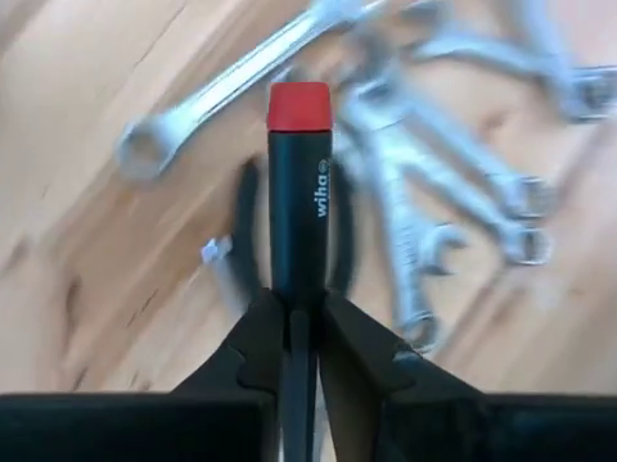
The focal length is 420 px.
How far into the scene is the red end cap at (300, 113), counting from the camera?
8.1 cm
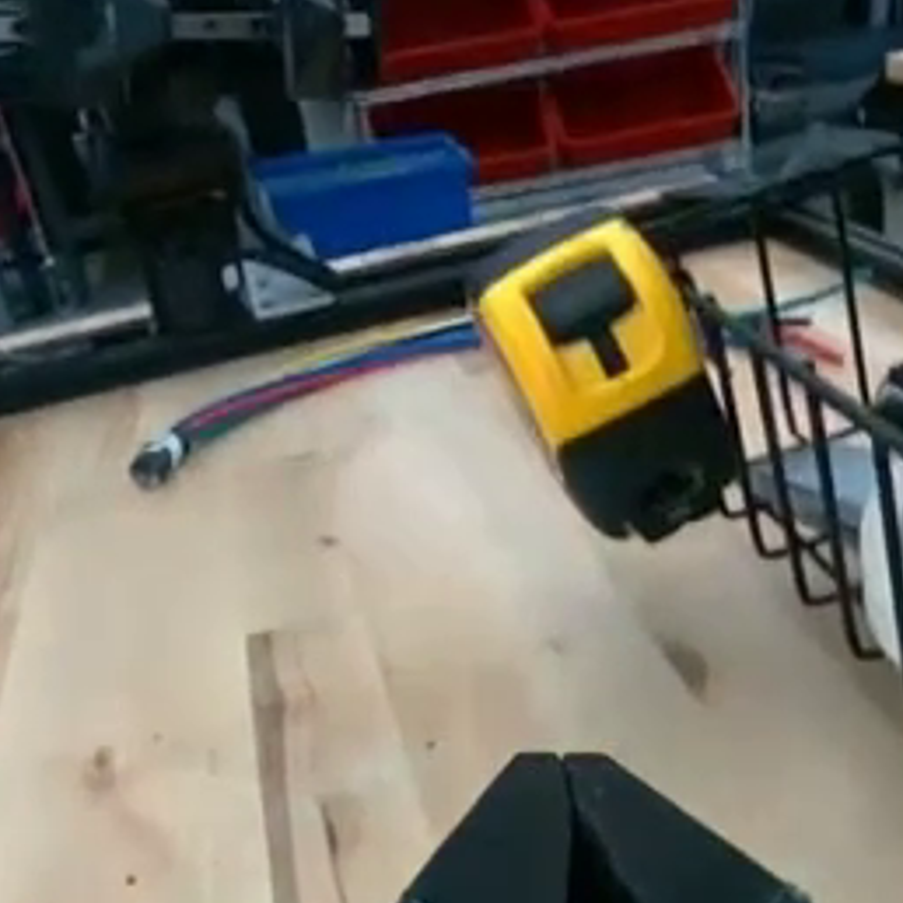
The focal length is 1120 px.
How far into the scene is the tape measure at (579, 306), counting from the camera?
29.3 cm
